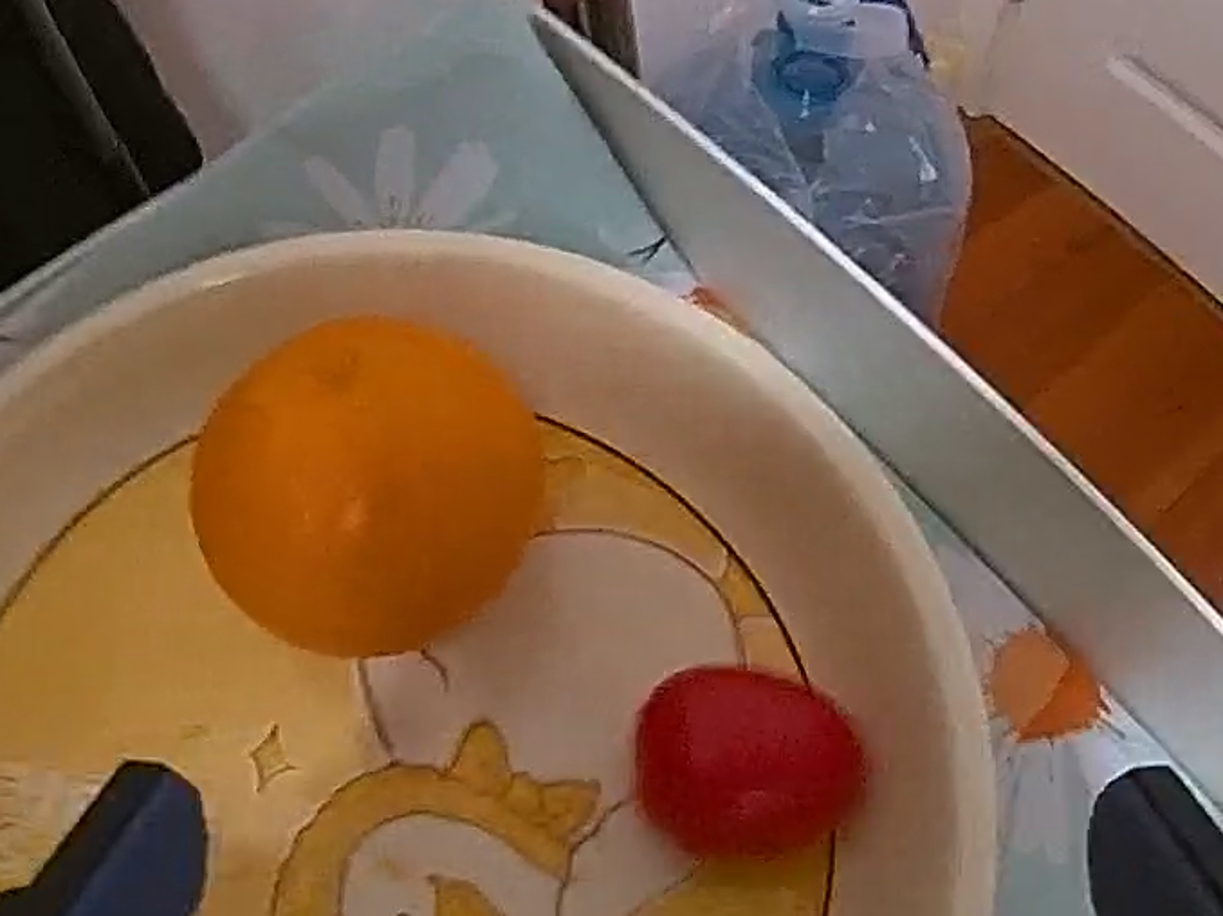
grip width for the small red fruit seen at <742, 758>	3.5cm
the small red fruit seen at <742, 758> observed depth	15.5cm
